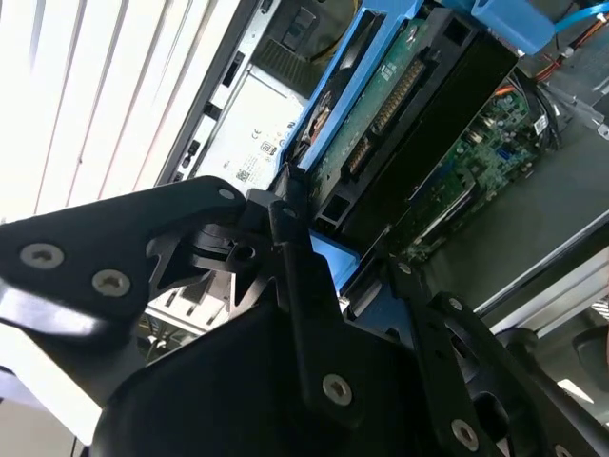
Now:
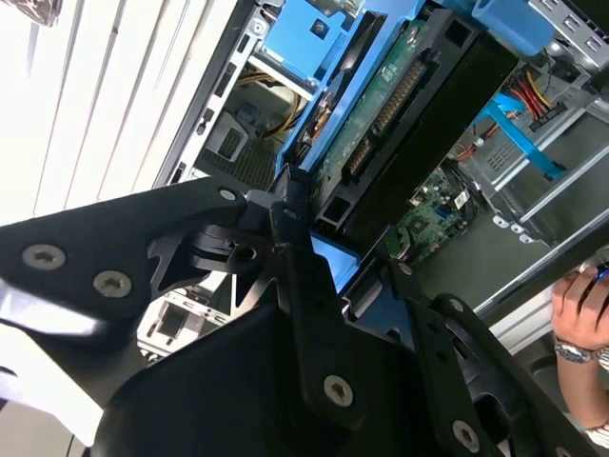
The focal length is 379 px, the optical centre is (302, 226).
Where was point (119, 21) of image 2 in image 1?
out of view
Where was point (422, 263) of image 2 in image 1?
[474, 215]
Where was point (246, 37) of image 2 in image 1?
out of view
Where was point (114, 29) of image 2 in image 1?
out of view
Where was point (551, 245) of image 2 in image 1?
out of view
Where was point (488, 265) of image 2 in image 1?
[567, 202]
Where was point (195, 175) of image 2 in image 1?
[252, 75]
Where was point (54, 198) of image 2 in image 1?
[71, 144]
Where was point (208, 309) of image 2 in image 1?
hidden
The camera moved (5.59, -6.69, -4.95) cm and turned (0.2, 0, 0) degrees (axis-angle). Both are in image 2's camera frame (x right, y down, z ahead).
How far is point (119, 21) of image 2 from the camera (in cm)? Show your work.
Same point in image 1: out of view, so can't triangulate
Depth by eye ~ 40.9 cm
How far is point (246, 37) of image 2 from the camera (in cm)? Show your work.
Same point in image 1: out of view, so can't triangulate
Depth by eye ~ 25.6 cm
